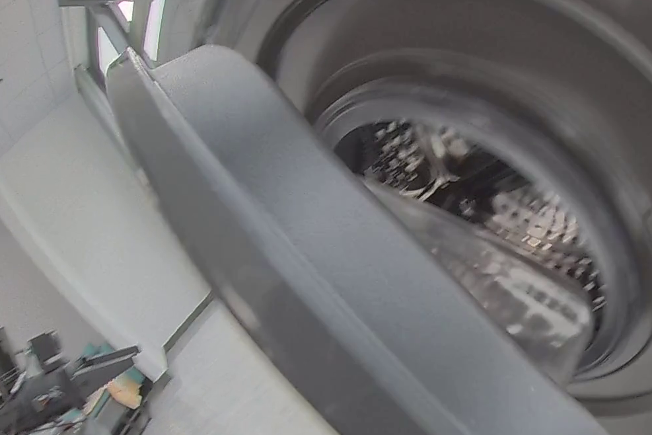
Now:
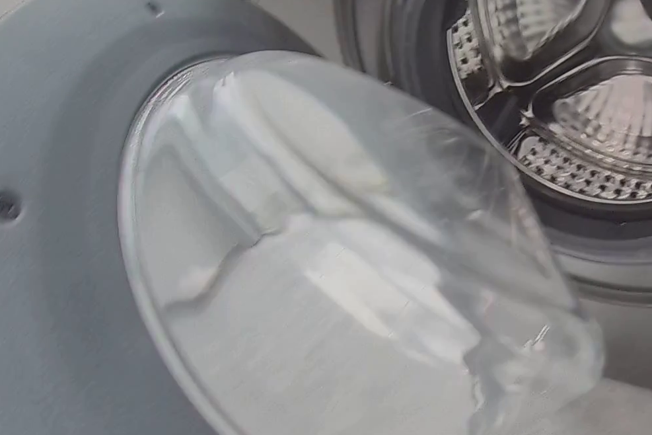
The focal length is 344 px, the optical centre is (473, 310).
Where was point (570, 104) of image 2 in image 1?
[507, 197]
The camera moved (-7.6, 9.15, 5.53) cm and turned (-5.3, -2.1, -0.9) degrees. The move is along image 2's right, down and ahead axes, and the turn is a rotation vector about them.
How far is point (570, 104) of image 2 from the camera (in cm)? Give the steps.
Same point in image 1: (507, 197)
Lens distortion: too large to triangulate
Depth by eye ≈ 50.8 cm
